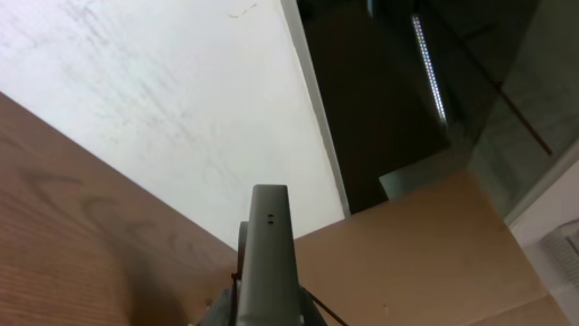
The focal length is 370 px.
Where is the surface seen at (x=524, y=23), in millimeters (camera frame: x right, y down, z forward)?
(1092, -650, 1759)

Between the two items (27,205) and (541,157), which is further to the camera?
(541,157)

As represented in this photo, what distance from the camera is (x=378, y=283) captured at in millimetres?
1053

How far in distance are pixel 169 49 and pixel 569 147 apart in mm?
1805

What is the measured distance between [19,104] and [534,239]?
3.385 m

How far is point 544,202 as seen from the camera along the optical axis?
2.039m

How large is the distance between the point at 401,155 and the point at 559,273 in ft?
8.366

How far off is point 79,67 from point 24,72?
6.1cm

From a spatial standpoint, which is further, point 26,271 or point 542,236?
point 542,236

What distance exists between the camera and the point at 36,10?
14.77 inches

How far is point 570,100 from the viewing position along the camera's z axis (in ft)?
5.337

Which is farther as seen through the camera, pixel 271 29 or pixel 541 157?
pixel 541 157

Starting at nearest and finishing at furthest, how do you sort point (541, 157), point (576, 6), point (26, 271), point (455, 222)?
point (26, 271), point (455, 222), point (576, 6), point (541, 157)

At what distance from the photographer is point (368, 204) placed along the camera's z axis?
116.0cm

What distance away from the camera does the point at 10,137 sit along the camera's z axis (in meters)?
0.416

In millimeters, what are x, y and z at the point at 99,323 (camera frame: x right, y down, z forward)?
(-234, 198, 433)

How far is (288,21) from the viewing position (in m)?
0.496

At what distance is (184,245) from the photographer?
780mm

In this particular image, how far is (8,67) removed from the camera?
0.412m

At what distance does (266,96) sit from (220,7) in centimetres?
18.1

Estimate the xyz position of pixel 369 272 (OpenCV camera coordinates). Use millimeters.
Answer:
(234, 322, 1073)

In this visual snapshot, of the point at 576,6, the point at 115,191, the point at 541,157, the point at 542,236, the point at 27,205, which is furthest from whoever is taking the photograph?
the point at 542,236

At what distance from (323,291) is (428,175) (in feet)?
1.629
